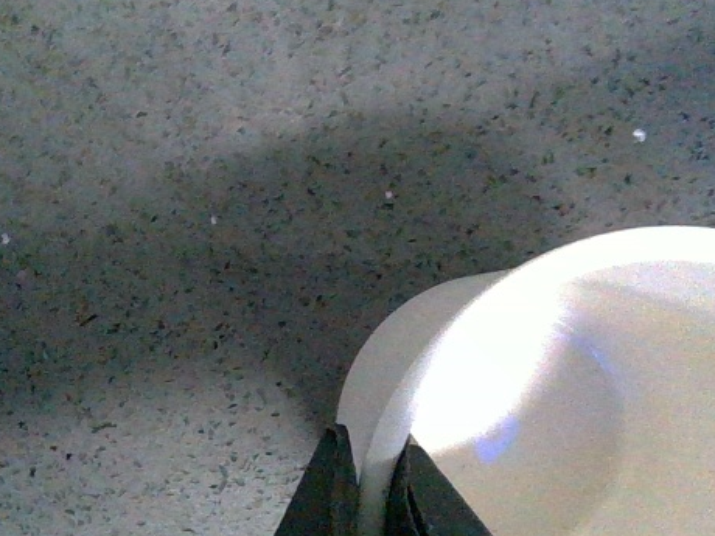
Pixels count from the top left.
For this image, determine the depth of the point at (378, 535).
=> Around 8.1 centimeters.
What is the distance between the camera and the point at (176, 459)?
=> Around 16.8 centimeters.
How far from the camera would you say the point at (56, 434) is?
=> Around 16.6 centimeters.
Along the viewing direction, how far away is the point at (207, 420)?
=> Around 16.9 centimeters.
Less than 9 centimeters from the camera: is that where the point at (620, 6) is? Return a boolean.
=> False
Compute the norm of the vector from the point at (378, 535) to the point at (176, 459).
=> Around 10.4 centimeters.
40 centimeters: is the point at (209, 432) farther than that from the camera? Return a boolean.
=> False
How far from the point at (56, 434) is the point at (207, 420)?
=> Around 4.3 centimeters.
